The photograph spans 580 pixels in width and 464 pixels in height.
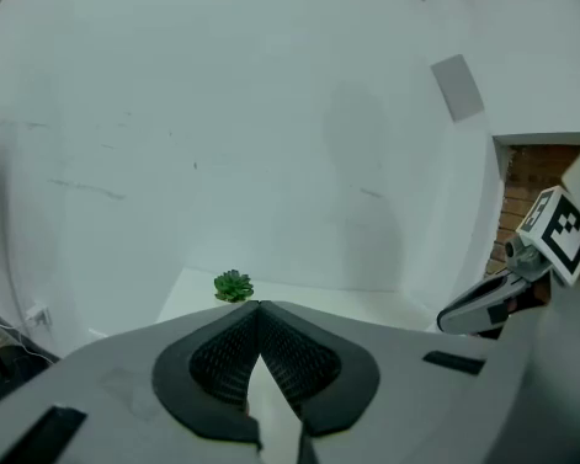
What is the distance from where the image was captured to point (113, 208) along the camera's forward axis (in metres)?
0.32

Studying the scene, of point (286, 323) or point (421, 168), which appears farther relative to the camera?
point (421, 168)

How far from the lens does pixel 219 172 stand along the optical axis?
0.38 metres

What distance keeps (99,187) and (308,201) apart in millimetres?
522

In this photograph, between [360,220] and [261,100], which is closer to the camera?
[261,100]

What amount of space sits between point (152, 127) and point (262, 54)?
1.050ft

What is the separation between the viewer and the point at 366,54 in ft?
1.33

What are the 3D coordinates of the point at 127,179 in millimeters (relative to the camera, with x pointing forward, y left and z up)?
(313, 367, 116)

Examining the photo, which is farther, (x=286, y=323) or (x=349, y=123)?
(x=349, y=123)

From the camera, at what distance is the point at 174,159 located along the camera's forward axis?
339 mm

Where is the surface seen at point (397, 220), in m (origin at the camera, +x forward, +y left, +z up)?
(0.568, -0.340, 0.029)

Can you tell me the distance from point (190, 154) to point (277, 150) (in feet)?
0.66

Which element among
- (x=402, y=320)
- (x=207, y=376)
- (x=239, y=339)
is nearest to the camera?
(x=207, y=376)

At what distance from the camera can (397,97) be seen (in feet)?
1.54

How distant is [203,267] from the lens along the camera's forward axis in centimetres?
42.1

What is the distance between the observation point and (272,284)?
47.6cm

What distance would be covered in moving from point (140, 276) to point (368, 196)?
647 mm

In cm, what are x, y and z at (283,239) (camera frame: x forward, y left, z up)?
(46.6, 1.5, -1.9)

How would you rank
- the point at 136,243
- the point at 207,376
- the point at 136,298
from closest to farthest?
the point at 207,376
the point at 136,243
the point at 136,298

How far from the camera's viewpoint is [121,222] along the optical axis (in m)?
0.33

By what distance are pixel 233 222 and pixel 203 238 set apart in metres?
0.08

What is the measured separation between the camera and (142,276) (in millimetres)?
377

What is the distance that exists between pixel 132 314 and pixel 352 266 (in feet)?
2.13
